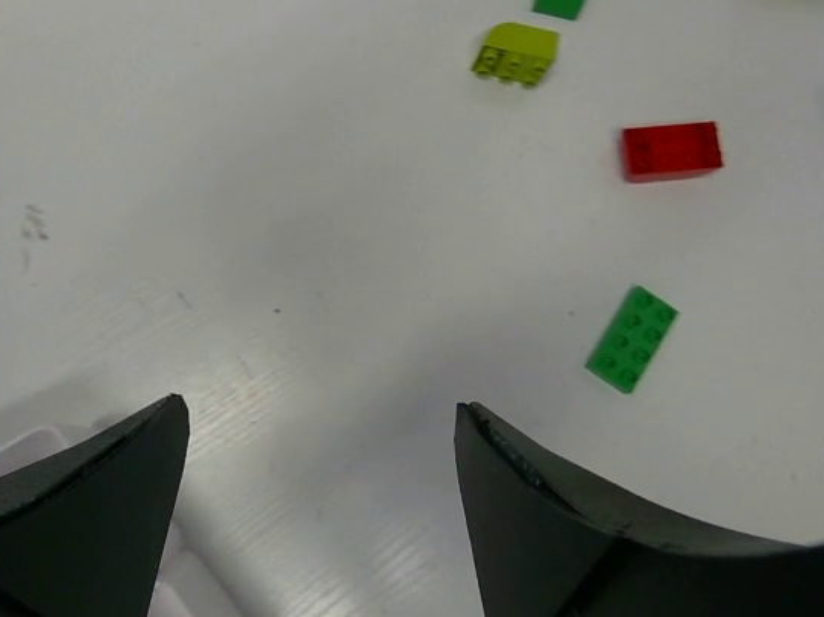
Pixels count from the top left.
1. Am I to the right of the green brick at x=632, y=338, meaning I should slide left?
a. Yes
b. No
b
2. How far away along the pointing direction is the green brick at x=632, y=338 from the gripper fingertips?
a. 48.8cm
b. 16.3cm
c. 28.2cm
b
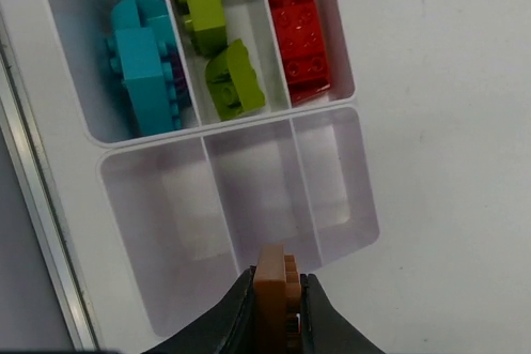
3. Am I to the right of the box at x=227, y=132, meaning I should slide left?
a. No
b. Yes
b
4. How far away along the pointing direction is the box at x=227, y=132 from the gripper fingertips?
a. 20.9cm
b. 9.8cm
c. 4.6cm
b
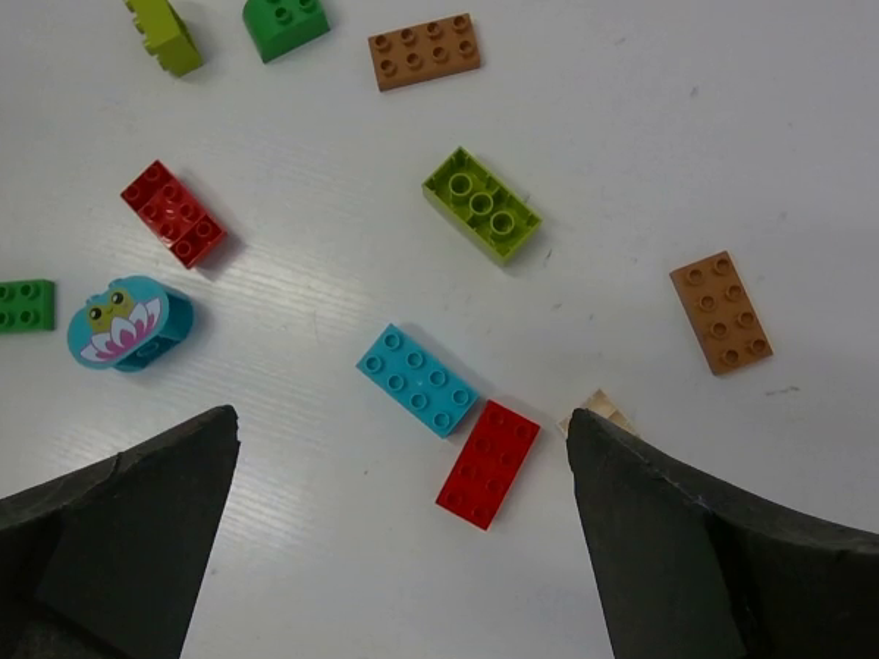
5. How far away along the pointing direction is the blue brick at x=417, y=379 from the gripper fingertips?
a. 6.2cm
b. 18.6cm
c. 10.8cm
c
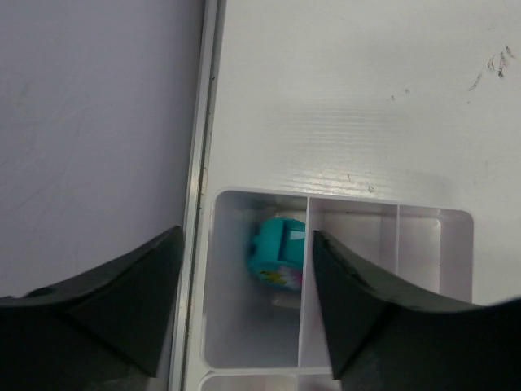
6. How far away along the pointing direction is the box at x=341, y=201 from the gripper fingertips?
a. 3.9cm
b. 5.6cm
a
